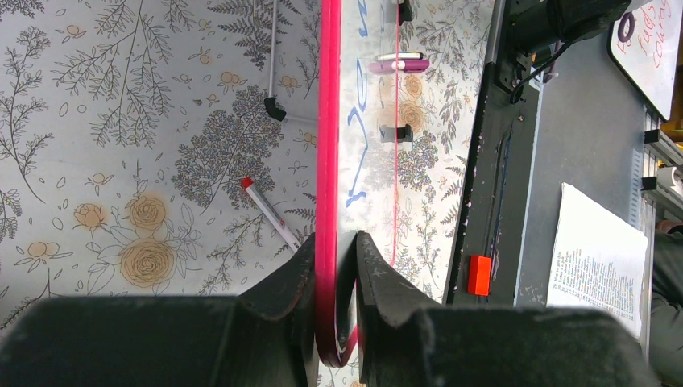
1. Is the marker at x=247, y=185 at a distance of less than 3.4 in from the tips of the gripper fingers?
no
